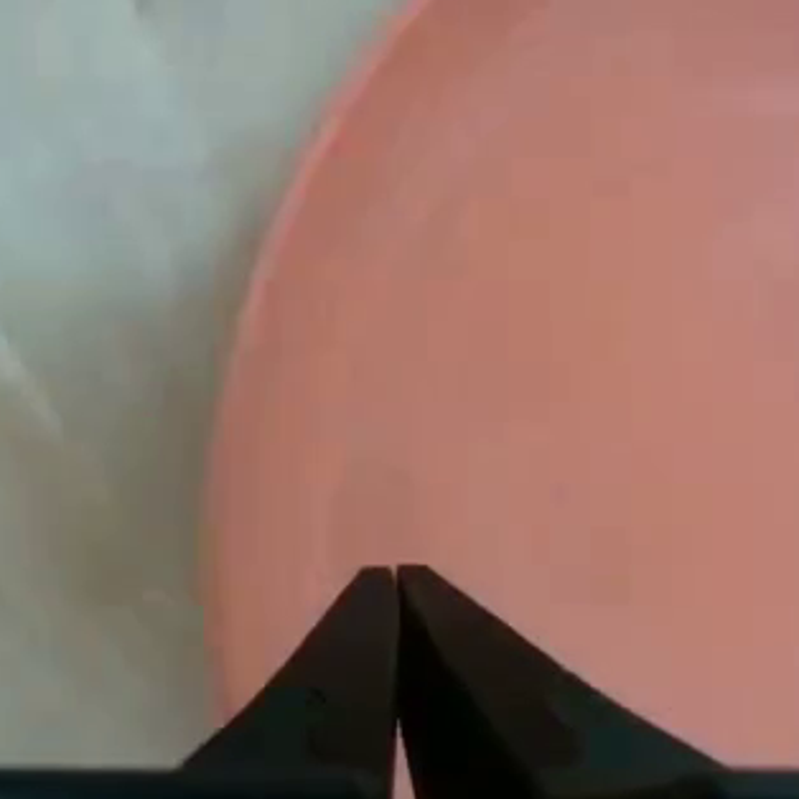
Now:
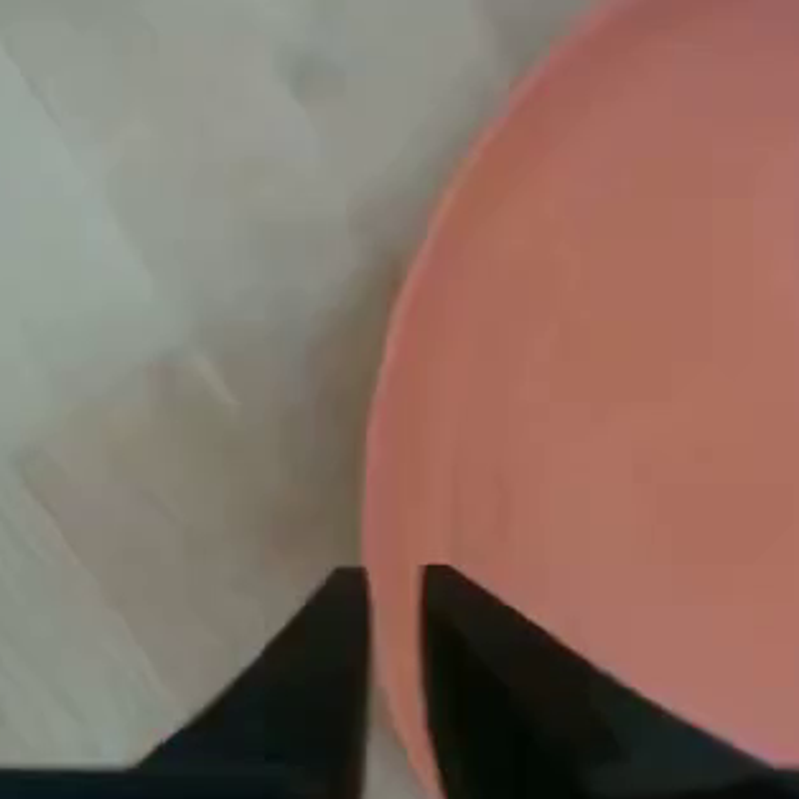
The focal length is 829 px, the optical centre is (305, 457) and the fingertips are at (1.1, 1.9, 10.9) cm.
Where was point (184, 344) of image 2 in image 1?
out of view
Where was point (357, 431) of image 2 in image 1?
[199, 433]
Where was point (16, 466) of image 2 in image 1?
out of view
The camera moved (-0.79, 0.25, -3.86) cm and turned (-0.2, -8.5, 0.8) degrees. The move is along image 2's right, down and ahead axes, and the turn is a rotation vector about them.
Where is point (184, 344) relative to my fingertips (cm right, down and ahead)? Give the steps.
Match in image 1: out of view, so can't triangulate
Depth by eye ≈ 17.6 cm
Right of the camera = (x - centre x) * depth / focal length = (184 - 305) * 17.6 / 829 = -2.6 cm
Down from the camera = (y - centre y) * depth / focal length = (344 - 457) * 17.6 / 829 = -2.4 cm
Offset = (right, down, depth) - fingertips = (-2.6, -2.4, 17.6) - (1.1, 1.9, 10.9) = (-3.7, -4.3, 6.7) cm
Between the fingers? no
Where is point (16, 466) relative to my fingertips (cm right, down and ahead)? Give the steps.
Match in image 1: out of view, so can't triangulate
Depth by eye ≈ 17.2 cm
Right of the camera = (x - centre x) * depth / focal length = (16 - 305) * 17.2 / 829 = -6.0 cm
Down from the camera = (y - centre y) * depth / focal length = (466 - 457) * 17.2 / 829 = 0.2 cm
Offset = (right, down, depth) - fingertips = (-6.0, 0.2, 17.2) - (1.1, 1.9, 10.9) = (-7.1, -1.7, 6.3) cm
Between the fingers? no
